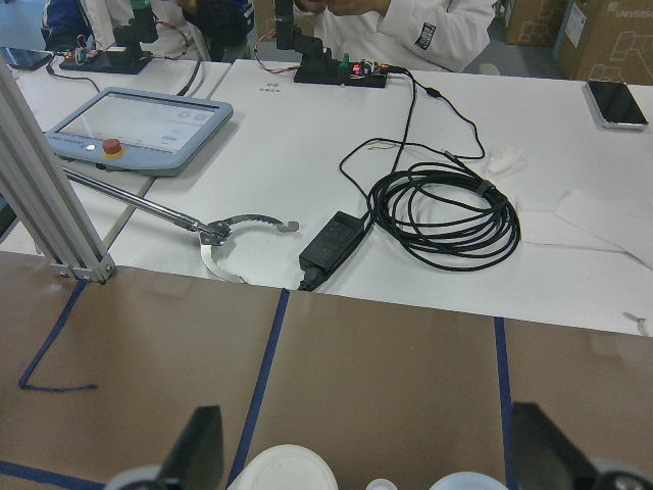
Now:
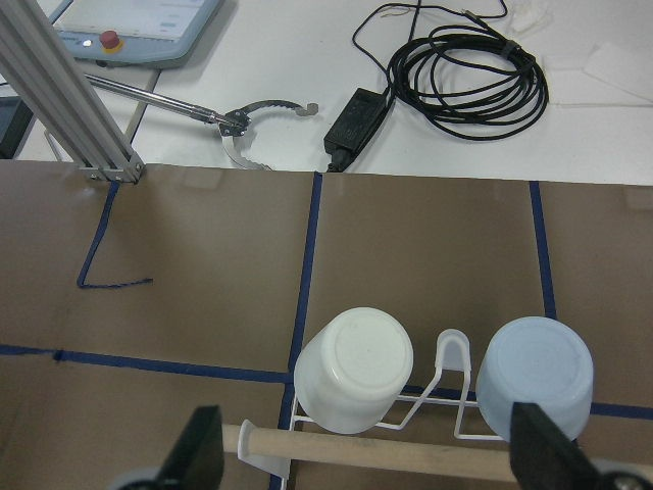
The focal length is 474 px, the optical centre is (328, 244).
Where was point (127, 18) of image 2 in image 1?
[132, 129]
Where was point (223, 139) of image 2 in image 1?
[202, 247]
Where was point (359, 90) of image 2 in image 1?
[339, 213]
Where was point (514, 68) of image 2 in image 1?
[488, 206]
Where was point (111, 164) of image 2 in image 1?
[81, 263]
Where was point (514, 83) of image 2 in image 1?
[488, 219]
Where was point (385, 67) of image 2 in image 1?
[366, 194]
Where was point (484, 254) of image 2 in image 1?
[444, 390]
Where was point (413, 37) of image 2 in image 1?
[396, 169]
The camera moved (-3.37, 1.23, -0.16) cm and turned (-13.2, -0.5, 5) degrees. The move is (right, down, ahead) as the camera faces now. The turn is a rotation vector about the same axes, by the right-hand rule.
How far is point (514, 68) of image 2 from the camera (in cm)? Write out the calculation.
In image 1: (488, 206)
Lens distortion: small
Without the rotation = (488, 206) rotated by (13.2, 0.5, -5) degrees = (492, 77)
Disparity in x = 492 - 514 = -22 px
Pixels from centre = 492 - 328 = 164 px
Depth = (focal length * move right - pixels from centre * move ahead) / disparity = (474 * (-3.37) - 164 * (-0.16)) / (-22) = (-1597.38 - (-26.24)) / (-22) = -1571.14 / (-22) = 71.4 cm
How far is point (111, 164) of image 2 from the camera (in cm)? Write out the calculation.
In image 1: (81, 263)
Lens distortion: small
Without the rotation = (81, 263) rotated by (13.2, 0.5, -5) degrees = (81, 175)
Disparity in x = 81 - 111 = -30 px
Pixels from centre = 81 - 328 = -247 px
Depth = (focal length * move right - pixels from centre * move ahead) / disparity = (474 * (-3.37) - (-247) * (-0.16)) / (-30) = (-1597.38 - 39.52) / (-30) = -1636.9 / (-30) = 54.6 cm
